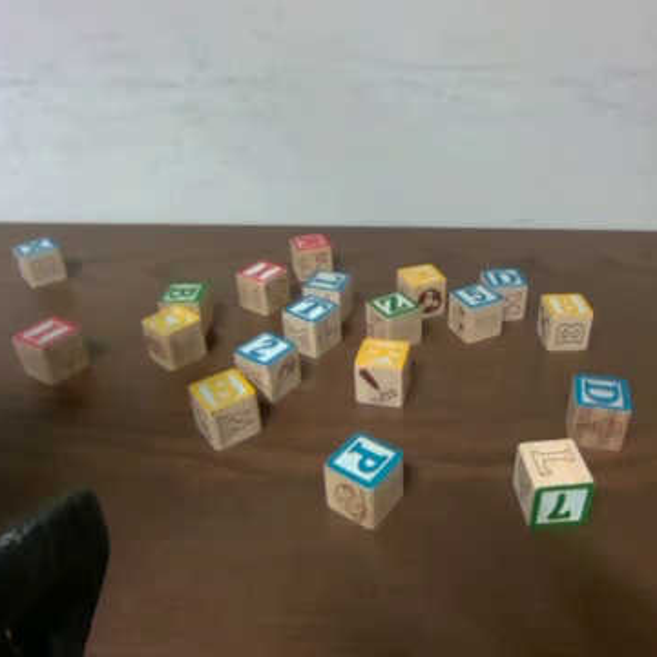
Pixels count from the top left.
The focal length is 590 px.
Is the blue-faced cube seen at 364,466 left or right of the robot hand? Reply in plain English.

Left for the blue-faced cube seen at 364,466.

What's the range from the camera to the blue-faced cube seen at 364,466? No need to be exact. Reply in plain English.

Somewhere near 293mm.

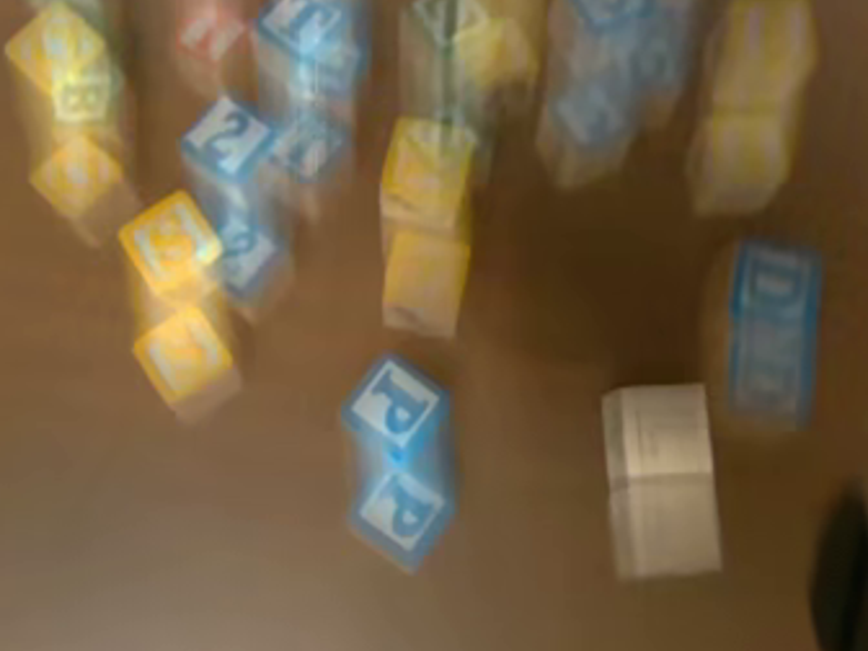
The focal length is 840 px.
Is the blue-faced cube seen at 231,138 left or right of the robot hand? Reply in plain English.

Left for the blue-faced cube seen at 231,138.

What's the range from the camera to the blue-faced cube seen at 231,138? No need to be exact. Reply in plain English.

Somewhere near 363mm.

